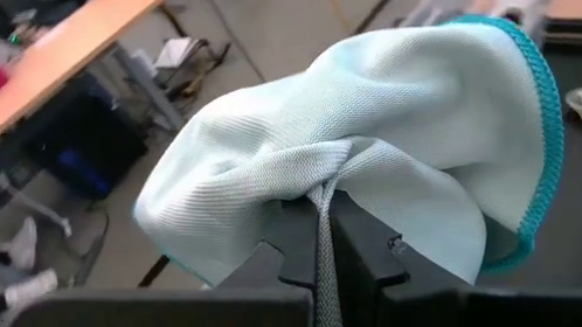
> Estimate the camera's range to the point at (16, 55). No need to be exact.
1999 mm.
> Does the photo show a blue towel?
Yep.
> How far off is the point at (125, 275) from the point at (399, 65)? No need to be exact.
2053 mm.
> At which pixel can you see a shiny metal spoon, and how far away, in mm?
Shiny metal spoon not visible.
